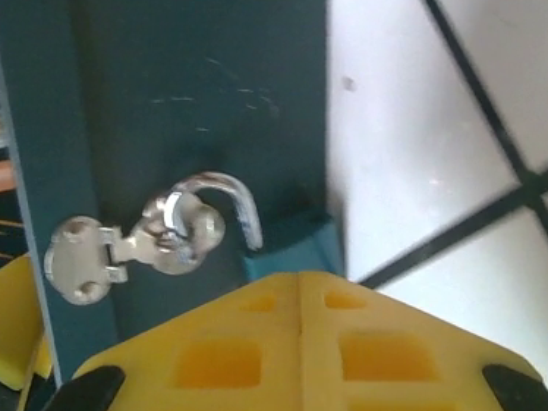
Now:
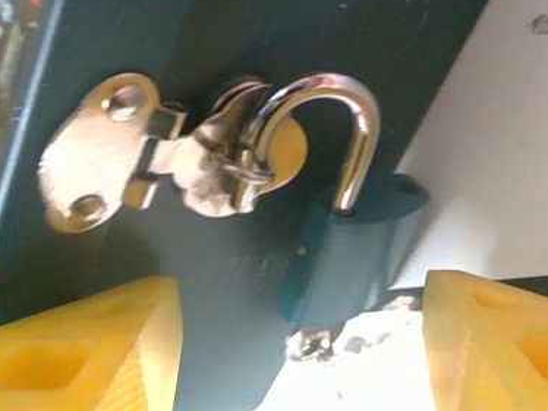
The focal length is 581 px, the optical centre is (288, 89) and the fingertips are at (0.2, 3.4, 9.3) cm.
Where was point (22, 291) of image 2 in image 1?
[86, 339]
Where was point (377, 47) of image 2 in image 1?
[245, 138]
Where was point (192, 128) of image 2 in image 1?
[128, 231]
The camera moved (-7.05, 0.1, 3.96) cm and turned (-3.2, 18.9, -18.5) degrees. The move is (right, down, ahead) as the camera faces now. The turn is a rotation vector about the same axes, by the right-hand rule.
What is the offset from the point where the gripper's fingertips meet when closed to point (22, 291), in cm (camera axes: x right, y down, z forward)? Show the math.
Same point in image 1: (86, 339)
Lens distortion: small
With the camera's turn undone = (86, 339) rotated by (3.2, -18.9, 18.5) degrees = (-242, 226)
Parallax in x = -242 − 22 = -264 px
Pixels from centre = -242 − 288 = -530 px
Depth = (focal length × move right − pixels from centre × move ahead) ÷ parallax = (581 × (-7.05) − (-530) × 3.96) ÷ (-264) = (-4096.05 − (-2098.8)) ÷ (-264) = -1997.25 ÷ (-264) = 7.6 cm
Right of the camera = (x − centre x) × depth ÷ focal length = (22 − 288) × 7.6 ÷ 581 = -3.5 cm
Down from the camera = (y − centre y) × depth ÷ focal length = (291 − 89) × 7.6 ÷ 581 = 2.6 cm
From the fingertips = (right, down, depth) − fingertips = (-3.5, 2.6, 7.6) − (0.2, 3.4, 9.3) = (-3.7, -0.8, -1.7) cm
Between the fingers? maybe
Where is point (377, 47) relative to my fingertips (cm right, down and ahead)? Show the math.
Same point in image 1: (245, 138)
Lens distortion: small
With the camera's turn undone = (245, 138) rotated by (3.2, -18.9, 18.5) degrees = (34, 58)
Parallax in x = 34 − 377 = -343 px
Pixels from centre = 34 − 288 = -254 px
Depth = (focal length × move right − pixels from centre × move ahead) ÷ parallax = (581 × (-7.05) − (-254) × 3.96) ÷ (-343) = (-4096.05 − (-1005.84)) ÷ (-343) = -3090.21 ÷ (-343) = 9.0 cm
Right of the camera = (x − centre x) × depth ÷ focal length = (377 − 288) × 9.0 ÷ 581 = 1.4 cm
Down from the camera = (y − centre y) × depth ÷ focal length = (47 − 89) × 9.0 ÷ 581 = -0.7 cm
From the fingertips = (right, down, depth) − fingertips = (1.4, -0.7, 9.0) − (0.2, 3.4, 9.3) = (1.2, -4.1, -0.3) cm
Between the fingers? no
